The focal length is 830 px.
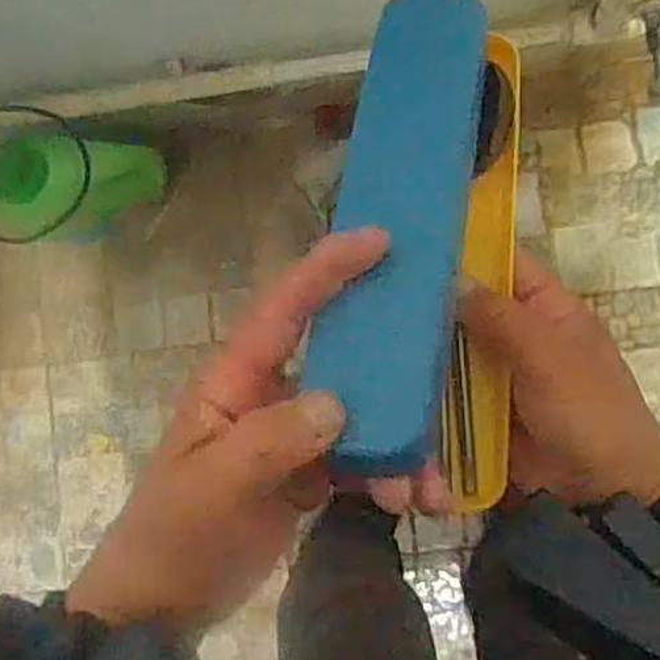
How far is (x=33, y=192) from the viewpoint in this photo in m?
0.827

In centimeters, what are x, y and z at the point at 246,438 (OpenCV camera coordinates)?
(-2.5, 3.1, 25.0)

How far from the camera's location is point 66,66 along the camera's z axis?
2.503ft

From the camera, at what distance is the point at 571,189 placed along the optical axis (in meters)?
1.106

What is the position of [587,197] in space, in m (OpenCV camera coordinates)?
(0.343, -0.180, 1.106)

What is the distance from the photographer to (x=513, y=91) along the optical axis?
0.332 meters

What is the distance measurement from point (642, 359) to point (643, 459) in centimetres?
84.1

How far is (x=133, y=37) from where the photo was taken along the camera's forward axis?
77.4 cm

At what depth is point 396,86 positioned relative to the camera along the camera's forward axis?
308mm

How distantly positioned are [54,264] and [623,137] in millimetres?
788

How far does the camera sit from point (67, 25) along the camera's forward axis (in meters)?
0.737

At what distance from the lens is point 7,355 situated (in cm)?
113.2

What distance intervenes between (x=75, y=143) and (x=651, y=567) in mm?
705

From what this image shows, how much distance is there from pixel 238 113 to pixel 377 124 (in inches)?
23.49

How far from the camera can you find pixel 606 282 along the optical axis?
1.110 metres

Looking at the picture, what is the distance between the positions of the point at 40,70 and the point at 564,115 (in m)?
0.679

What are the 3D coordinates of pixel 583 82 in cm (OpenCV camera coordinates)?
(33.3, -32.8, 106.8)
